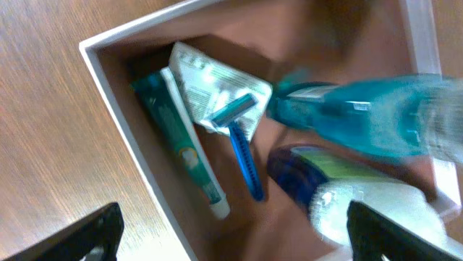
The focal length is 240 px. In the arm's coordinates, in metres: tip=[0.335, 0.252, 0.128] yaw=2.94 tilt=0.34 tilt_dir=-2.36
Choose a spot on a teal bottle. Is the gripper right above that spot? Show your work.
Teal bottle: pixel (391, 117)
Spot straight below the gripper: (206, 152)
Gap right in the image ≈ 0.067 m
Gap up in the image ≈ 0.040 m
Image right, in the arm's axes = (cos(yaw), sin(yaw)) = (cos(2.94), sin(2.94)) = (-0.980, 0.200)
Image up, in the arm's axes = (-sin(yaw), cos(yaw)) = (-0.200, -0.980)
Move = gap right · image right + gap up · image up = 0.067 · (-0.980, 0.200) + 0.040 · (-0.200, -0.980) = (-0.074, -0.026) m
New position = tip + move = (0.335, 0.252) + (-0.074, -0.026) = (0.261, 0.226) m
Distance to move = √((-0.074)² + (-0.026)²) = 0.078 m
Lined up (within 0.02 m)? 0.078 ≥ 0.02, so no
